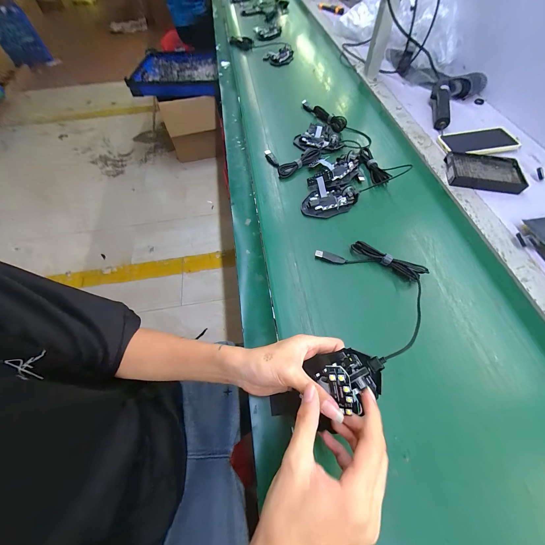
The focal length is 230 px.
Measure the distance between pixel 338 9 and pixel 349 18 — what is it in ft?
0.933

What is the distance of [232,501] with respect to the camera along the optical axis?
1.304ft

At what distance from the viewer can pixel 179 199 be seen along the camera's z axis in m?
1.564

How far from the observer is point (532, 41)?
708 mm

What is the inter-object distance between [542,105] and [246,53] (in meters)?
1.051

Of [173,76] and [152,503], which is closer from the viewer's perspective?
[152,503]

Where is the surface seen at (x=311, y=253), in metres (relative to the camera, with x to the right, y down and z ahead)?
(0.069, -0.033, 0.421)

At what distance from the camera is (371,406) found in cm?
21.6

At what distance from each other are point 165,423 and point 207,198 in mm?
1368

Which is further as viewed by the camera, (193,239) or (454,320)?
(193,239)

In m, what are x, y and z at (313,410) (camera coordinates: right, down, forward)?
(0.038, 0.128, 0.219)

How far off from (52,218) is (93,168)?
0.448 meters

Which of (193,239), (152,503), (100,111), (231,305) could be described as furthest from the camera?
(100,111)

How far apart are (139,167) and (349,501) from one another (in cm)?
200.2

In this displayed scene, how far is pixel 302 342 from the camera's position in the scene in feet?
0.920

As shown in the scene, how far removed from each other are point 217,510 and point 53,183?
216.8cm

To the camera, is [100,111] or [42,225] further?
[100,111]

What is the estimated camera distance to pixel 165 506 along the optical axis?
1.102 ft

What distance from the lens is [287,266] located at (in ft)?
1.383

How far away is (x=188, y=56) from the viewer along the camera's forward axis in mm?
1452

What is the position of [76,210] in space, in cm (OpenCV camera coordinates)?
(-124.2, -39.5, 148.7)

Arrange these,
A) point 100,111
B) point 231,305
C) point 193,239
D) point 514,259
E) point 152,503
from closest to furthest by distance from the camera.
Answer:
point 152,503 → point 514,259 → point 231,305 → point 193,239 → point 100,111

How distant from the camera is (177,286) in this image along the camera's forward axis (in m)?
1.211
